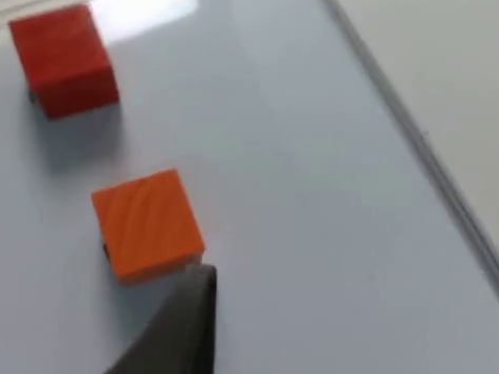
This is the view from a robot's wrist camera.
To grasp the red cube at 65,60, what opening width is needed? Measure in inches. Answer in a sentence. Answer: The estimated width of the red cube at 65,60 is 1.9 inches.
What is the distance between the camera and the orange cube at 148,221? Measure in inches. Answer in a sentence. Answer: The picture puts the orange cube at 148,221 at a depth of 13.6 inches.
